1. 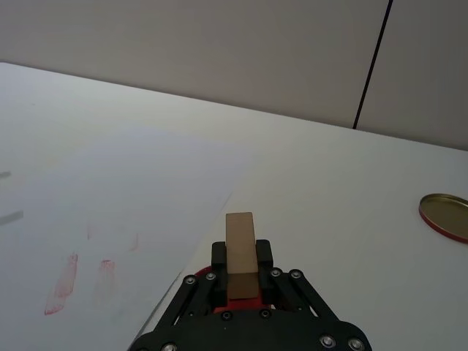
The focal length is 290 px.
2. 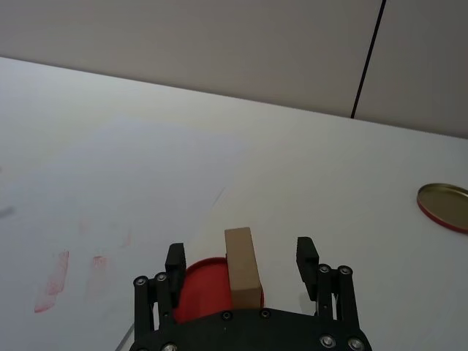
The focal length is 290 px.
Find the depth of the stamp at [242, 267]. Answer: About 16.5cm
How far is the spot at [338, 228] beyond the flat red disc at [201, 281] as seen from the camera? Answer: About 5.9cm
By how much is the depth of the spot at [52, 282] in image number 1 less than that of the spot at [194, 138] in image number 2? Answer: 15.7cm
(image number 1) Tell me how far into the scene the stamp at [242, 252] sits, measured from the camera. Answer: About 16.9cm
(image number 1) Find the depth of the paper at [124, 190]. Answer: About 31.3cm
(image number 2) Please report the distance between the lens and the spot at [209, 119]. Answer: About 42.0cm
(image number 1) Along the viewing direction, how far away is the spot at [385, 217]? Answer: About 29.0cm
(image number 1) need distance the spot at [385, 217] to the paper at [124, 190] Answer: About 27.4cm
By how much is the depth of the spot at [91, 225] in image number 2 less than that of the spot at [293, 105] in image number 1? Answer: 19.2cm
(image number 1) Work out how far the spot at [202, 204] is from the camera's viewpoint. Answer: About 30.1cm
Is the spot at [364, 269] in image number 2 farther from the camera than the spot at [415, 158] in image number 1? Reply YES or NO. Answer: NO
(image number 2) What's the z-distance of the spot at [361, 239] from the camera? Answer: About 25.7cm
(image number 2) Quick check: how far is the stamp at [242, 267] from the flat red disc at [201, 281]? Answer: About 5.6cm
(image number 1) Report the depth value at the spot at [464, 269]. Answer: About 24.5cm
